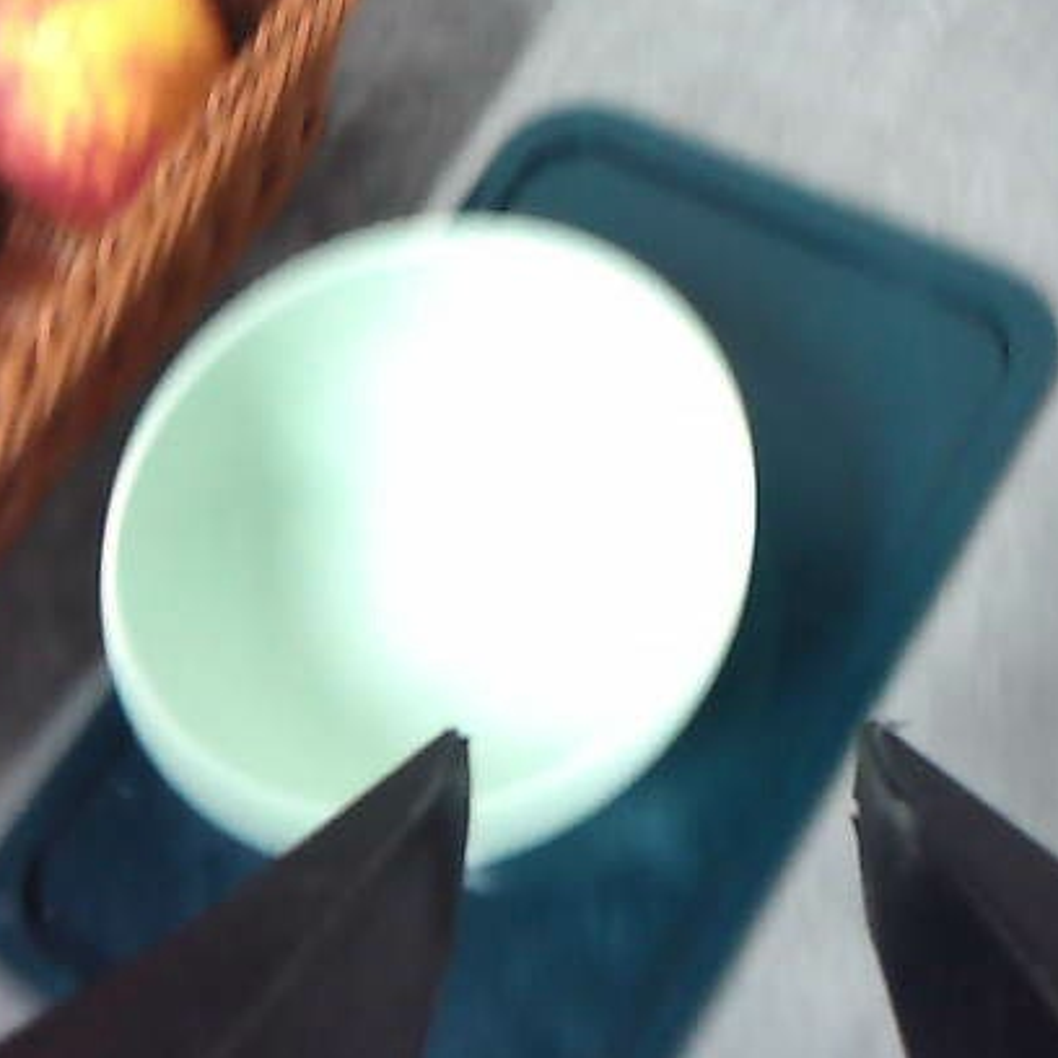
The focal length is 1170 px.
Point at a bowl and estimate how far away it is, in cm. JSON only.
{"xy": [436, 488], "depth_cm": 28.4}
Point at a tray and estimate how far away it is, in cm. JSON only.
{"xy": [890, 359], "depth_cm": 29.5}
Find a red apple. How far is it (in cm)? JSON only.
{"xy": [73, 22], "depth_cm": 27.6}
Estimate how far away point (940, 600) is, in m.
0.277
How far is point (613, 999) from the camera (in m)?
0.253
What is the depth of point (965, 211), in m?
0.311
